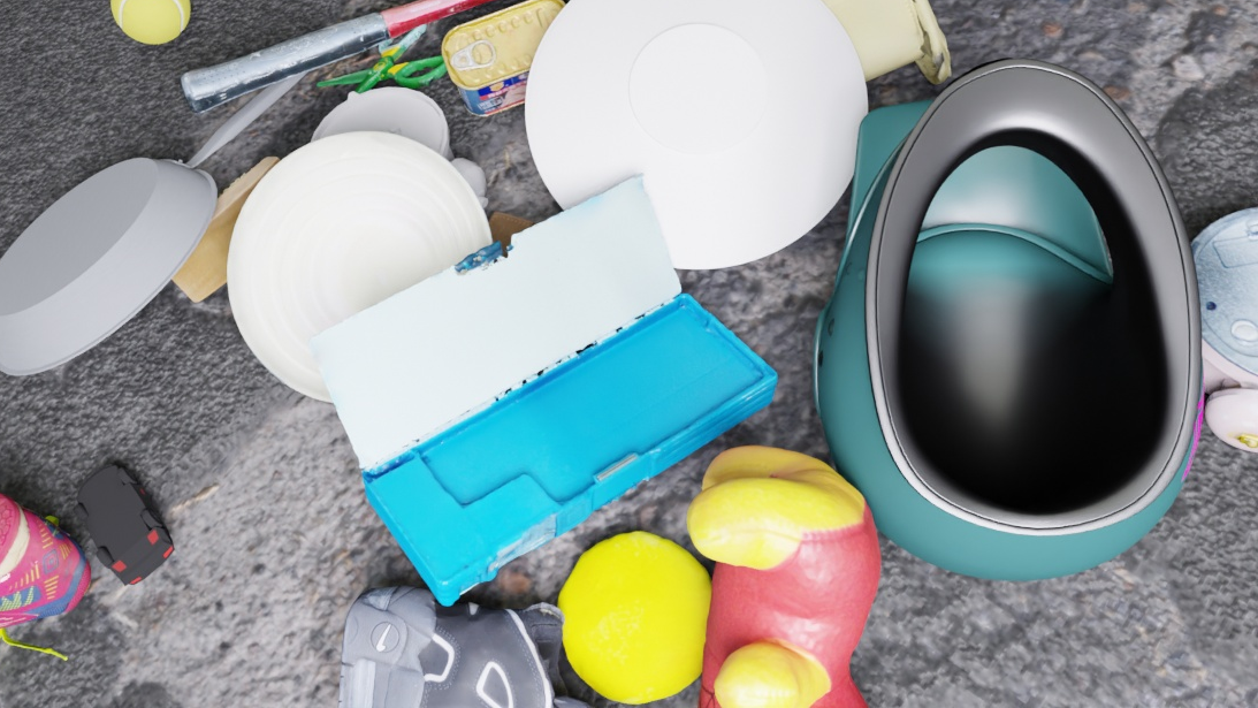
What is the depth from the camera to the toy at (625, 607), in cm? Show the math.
Edges: (633, 531), (633, 705)
Actual size across the view ≈ 9.8 cm
Size in the image = 705 − 531 = 174 px
Focal length ≈ 1060 px
Distance from the camera = focal length × actual size ÷ size in the image = 1060 × 9.8 ÷ 174 = 59.7 cm
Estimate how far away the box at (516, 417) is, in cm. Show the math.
Edges: (371, 506), (696, 301)
Actual size across the view ≈ 23.1 cm
Size in the image = √((696 − 371)² + (506 − 301)²) = 384 px
Distance from the camera = focal length × actual size ÷ size in the image = 1060 × 23.1 ÷ 384 = 63.8 cm
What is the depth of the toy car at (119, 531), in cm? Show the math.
Edges: (95, 471), (150, 574)
Actual size across the view ≈ 7.7 cm
Size in the image = √((150 − 95)² + (574 − 471)²) = 117 px
Distance from the camera = focal length × actual size ÷ size in the image = 1060 × 7.7 ÷ 117 = 69.8 cm
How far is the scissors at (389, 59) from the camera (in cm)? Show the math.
Edges: (318, 82), (424, 33)
Actual size across the view ≈ 9.4 cm
Size in the image = √((424 − 318)² + (82 − 33)²) = 117 px
Distance from the camera = focal length × actual size ÷ size in the image = 1060 × 9.4 ÷ 117 = 85.2 cm
